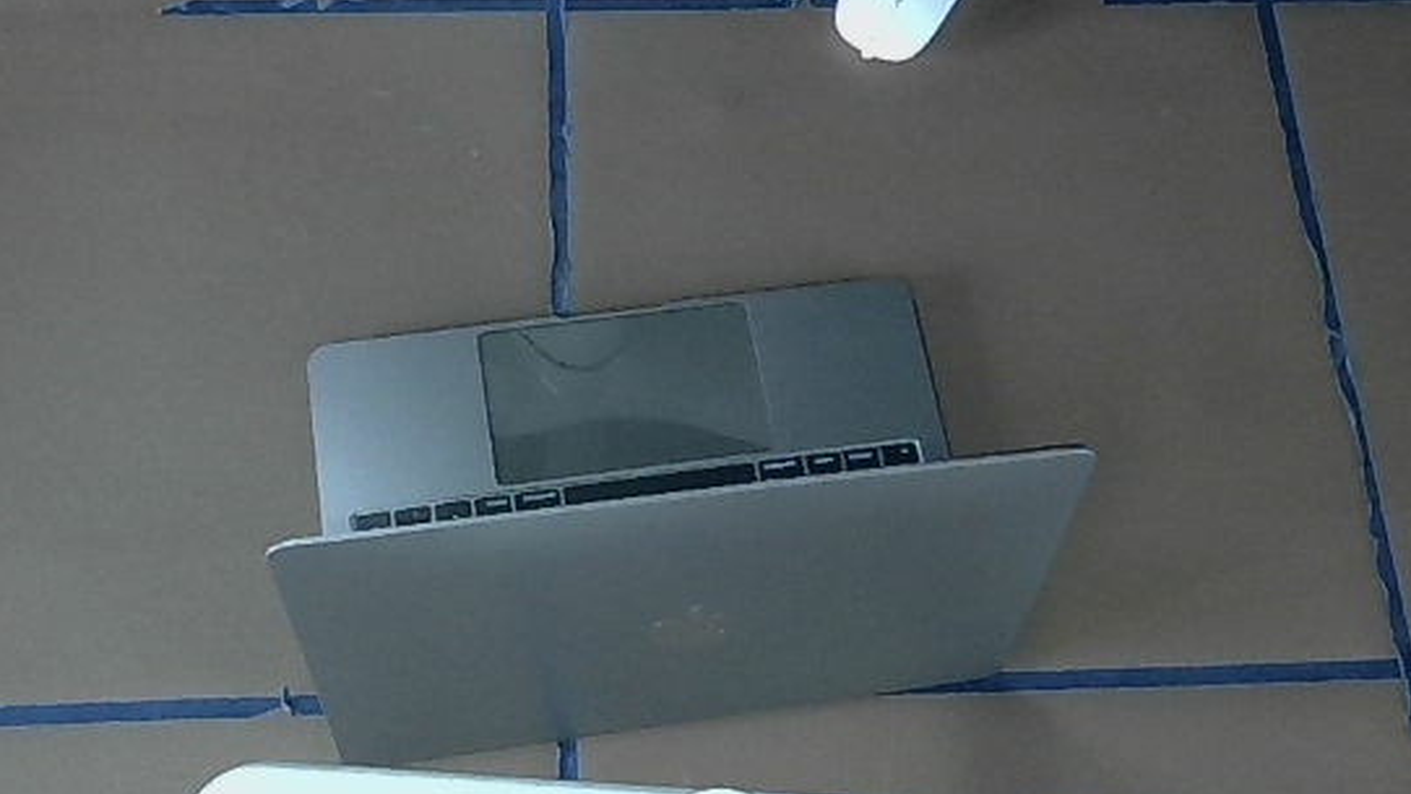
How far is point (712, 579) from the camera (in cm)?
69.6
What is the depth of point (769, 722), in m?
0.836
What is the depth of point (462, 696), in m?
0.756
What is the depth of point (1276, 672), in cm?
85.3
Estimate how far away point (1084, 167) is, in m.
0.969
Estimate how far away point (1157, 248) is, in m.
0.954
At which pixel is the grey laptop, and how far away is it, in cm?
(620, 524), 65.4 cm
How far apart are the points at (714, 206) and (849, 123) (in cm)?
9.1
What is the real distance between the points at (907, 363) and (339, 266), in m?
0.295
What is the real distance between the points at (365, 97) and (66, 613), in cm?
31.7
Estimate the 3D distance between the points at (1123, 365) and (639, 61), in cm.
30.8
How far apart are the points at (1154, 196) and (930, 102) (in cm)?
13.0
